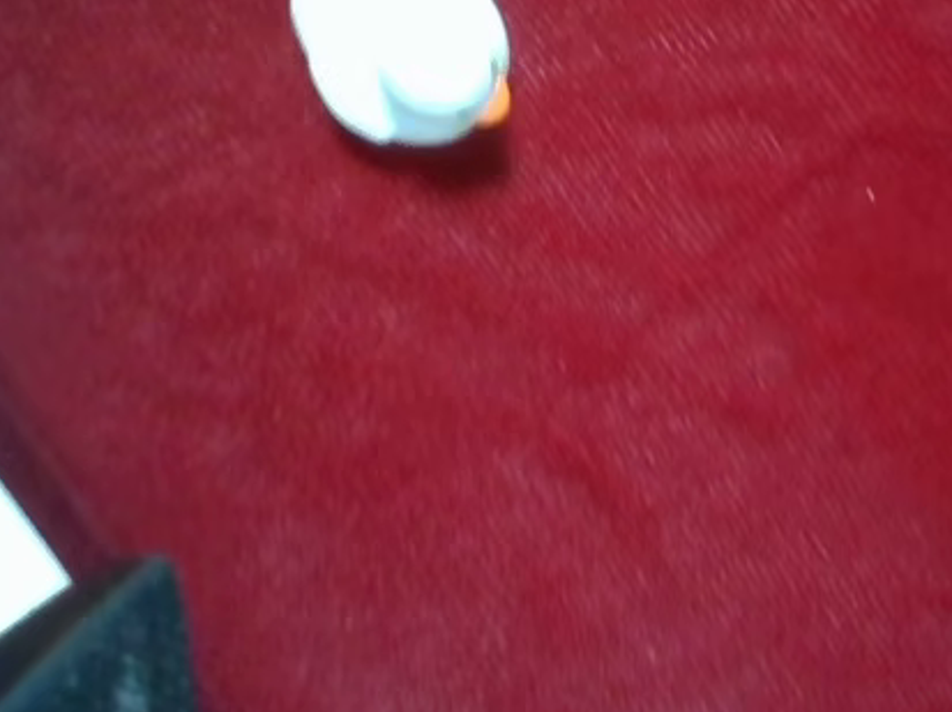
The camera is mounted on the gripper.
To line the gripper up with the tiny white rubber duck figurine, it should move 0.063 m to the left and 0.012 m up.
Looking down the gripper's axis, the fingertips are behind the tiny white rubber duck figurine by 0.203 m.
